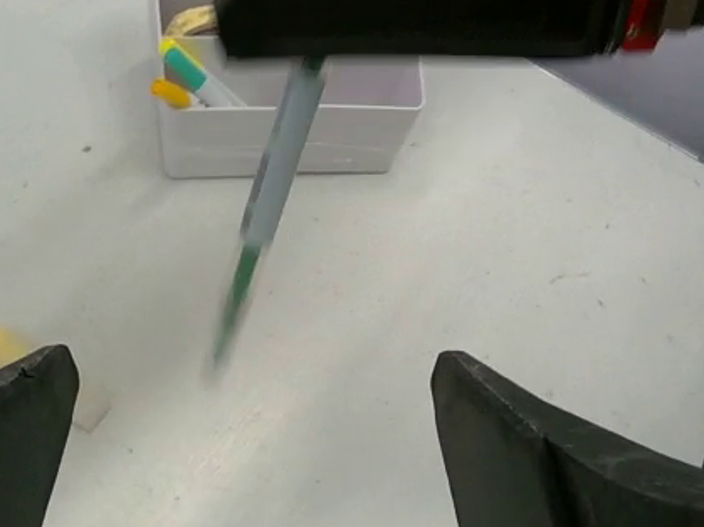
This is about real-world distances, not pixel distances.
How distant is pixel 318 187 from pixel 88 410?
24.6 cm

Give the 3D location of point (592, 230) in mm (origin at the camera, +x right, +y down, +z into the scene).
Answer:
(196, -26, 569)

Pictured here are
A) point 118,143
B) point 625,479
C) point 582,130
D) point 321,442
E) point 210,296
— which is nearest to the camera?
point 625,479

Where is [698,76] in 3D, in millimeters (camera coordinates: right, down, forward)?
(330, -180, 680)

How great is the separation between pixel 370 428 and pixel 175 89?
25.1cm

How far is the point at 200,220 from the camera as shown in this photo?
471mm

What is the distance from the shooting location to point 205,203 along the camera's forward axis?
0.482 meters

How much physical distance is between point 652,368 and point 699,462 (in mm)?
70

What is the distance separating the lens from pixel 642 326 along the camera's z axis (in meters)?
0.522

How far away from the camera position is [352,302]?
46.5 centimetres

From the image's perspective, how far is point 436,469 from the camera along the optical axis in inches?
16.12

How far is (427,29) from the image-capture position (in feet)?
0.475

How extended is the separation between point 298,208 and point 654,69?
16.39 inches

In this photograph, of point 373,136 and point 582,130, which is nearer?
point 373,136

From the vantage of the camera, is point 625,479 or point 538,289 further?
point 538,289

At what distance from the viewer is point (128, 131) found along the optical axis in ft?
1.648

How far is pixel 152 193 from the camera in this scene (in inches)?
18.66

